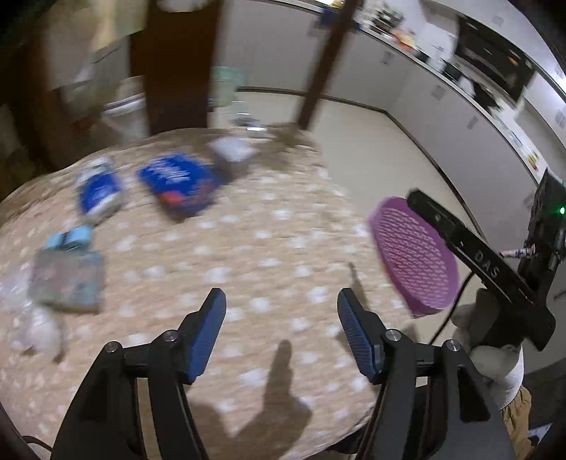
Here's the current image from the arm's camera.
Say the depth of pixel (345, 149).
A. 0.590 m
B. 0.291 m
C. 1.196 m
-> C
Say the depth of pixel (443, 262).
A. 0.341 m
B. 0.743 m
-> A
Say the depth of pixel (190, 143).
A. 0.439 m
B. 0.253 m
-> B
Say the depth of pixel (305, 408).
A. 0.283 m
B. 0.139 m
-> B
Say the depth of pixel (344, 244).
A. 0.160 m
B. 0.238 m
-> B
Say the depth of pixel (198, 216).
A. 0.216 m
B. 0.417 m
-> A
